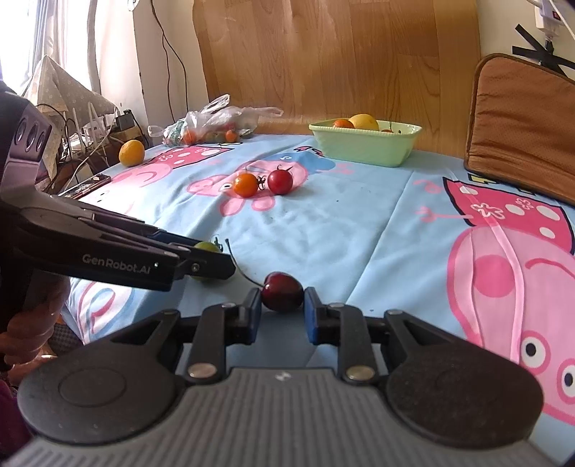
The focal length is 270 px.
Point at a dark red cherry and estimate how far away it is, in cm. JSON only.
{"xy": [282, 291], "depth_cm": 14.0}
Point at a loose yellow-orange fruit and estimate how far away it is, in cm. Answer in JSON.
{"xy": [131, 153], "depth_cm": 52.4}
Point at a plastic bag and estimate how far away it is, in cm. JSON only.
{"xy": [212, 122], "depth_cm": 59.5}
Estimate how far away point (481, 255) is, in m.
0.18
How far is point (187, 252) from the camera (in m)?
0.15
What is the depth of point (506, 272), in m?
0.16
